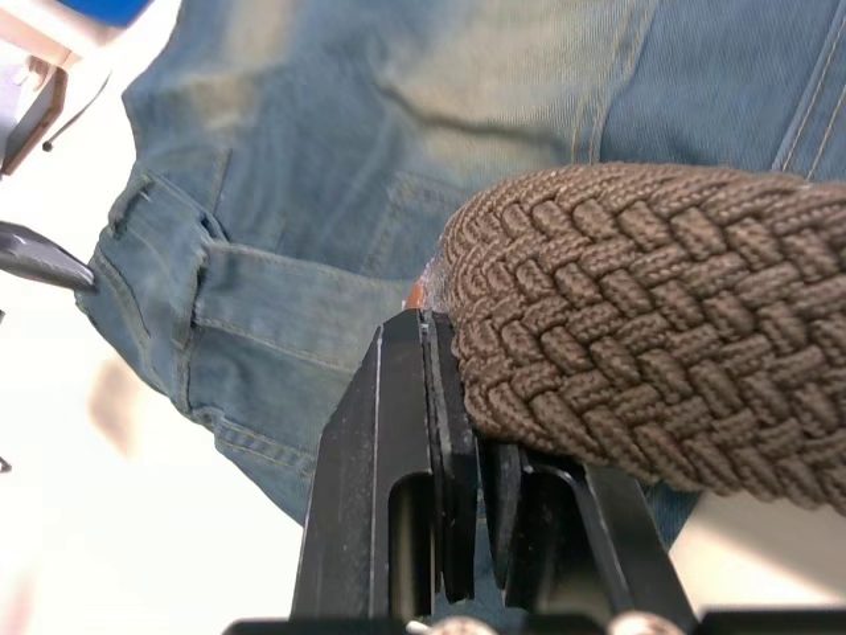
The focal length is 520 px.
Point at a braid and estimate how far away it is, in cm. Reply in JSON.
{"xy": [633, 343], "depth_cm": 5.8}
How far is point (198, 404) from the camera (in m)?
0.300
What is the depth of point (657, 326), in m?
0.058
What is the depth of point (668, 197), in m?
0.061
